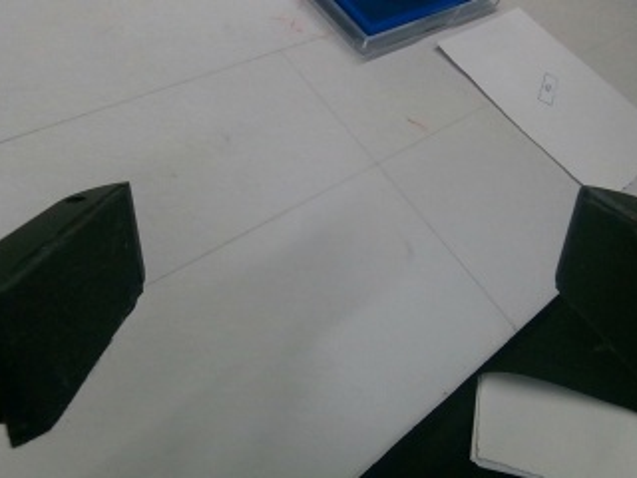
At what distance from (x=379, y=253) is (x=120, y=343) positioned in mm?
116

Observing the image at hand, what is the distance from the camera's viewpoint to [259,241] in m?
0.193

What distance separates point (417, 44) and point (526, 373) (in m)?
0.209

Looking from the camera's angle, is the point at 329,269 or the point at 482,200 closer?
the point at 329,269

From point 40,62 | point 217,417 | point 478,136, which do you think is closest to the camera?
point 217,417

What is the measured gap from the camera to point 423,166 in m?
0.234

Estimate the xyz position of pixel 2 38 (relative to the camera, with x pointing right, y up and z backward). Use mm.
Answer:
(-159, 101, -217)

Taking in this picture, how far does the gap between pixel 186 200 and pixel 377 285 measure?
0.095 m

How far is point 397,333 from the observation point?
0.188 meters

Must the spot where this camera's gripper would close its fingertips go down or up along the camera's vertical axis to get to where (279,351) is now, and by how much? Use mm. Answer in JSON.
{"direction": "down", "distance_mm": 50}

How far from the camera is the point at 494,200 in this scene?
234mm

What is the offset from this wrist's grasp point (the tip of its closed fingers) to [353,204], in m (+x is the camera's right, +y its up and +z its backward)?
(0.012, 0.013, -0.106)

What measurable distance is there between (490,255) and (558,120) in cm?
12.3

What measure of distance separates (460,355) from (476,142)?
0.419 ft

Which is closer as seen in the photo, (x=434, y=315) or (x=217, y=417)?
(x=217, y=417)

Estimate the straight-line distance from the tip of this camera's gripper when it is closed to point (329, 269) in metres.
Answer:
0.088

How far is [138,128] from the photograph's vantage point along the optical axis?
0.208 m

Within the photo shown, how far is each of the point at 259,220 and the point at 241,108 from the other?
0.068 metres

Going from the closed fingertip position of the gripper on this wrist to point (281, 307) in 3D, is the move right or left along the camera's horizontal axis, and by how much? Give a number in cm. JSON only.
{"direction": "left", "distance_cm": 2.1}

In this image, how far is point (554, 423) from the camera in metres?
0.184

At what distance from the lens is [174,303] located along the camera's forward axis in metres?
0.174

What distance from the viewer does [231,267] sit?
0.185 meters

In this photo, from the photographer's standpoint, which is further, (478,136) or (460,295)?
(478,136)

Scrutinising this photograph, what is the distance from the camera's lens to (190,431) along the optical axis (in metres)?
0.154

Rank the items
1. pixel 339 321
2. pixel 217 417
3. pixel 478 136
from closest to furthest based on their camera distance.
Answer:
pixel 217 417
pixel 339 321
pixel 478 136

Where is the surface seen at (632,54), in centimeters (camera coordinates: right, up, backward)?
(24.2, 14.2, -32.9)

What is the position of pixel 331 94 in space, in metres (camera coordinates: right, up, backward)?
(0.007, 0.082, -0.245)
